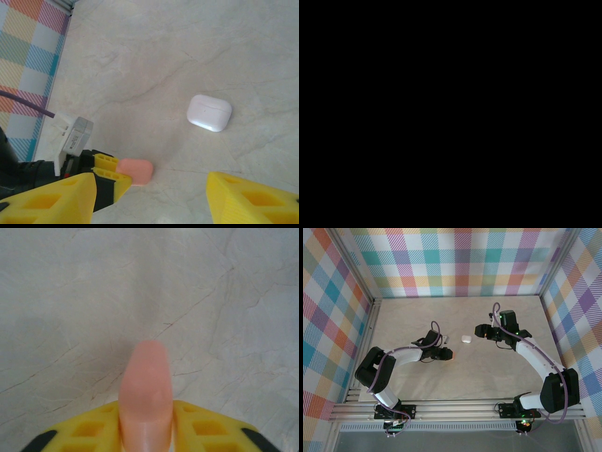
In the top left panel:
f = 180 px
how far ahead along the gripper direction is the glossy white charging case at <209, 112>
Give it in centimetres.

It's 15.5 cm.

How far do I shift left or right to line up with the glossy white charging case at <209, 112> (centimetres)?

Roughly 8.2 cm to the right for the glossy white charging case at <209, 112>.

